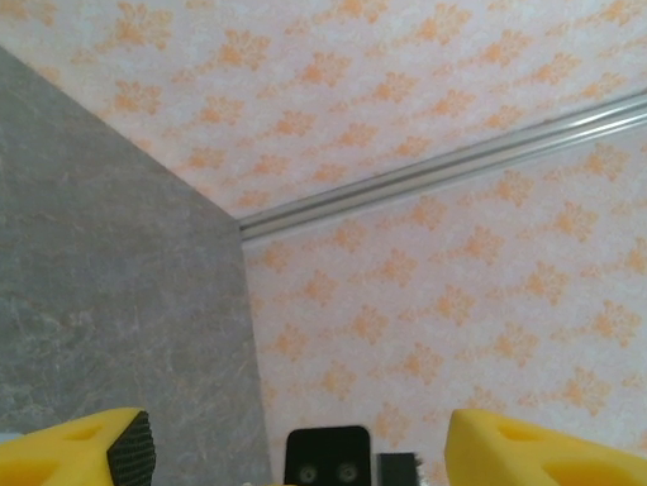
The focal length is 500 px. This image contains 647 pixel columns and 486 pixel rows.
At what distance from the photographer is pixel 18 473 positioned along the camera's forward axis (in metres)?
0.07

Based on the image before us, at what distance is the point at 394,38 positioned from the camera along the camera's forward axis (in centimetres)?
50.5

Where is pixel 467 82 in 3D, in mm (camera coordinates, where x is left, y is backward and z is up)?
(-169, -597, 188)

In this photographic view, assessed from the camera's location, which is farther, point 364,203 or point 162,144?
point 364,203

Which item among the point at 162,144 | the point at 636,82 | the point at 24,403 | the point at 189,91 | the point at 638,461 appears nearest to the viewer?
the point at 638,461

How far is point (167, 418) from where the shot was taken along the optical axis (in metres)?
0.47

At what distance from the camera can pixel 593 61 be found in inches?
23.86

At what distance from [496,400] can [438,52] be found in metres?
0.44

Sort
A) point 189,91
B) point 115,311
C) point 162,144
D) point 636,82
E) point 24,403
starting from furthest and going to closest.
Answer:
point 636,82 > point 162,144 > point 189,91 > point 115,311 > point 24,403

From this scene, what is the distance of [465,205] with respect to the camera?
0.75m

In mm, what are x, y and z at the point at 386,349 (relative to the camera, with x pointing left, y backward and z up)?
(-90, -720, -153)

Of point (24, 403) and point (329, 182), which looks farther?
point (329, 182)

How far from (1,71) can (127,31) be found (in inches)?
4.24

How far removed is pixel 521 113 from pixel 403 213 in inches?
8.31

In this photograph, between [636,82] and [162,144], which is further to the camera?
[636,82]

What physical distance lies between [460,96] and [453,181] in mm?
163

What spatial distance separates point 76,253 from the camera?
408 millimetres

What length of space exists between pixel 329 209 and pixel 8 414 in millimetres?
551

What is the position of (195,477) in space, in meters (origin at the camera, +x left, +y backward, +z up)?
(0.128, -0.486, -0.235)

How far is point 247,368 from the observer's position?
26.28 inches

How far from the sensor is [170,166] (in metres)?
0.62

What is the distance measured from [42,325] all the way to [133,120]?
0.27 m

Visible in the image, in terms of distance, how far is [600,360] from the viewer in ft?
2.09
